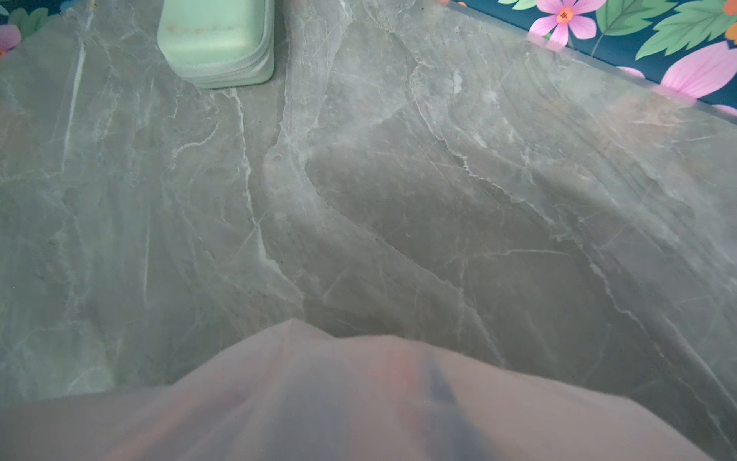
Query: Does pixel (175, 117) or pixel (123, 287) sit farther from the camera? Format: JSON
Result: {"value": "pixel (175, 117)"}
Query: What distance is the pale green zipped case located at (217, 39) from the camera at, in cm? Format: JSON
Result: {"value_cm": 18.4}
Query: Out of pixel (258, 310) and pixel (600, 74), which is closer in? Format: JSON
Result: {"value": "pixel (258, 310)"}
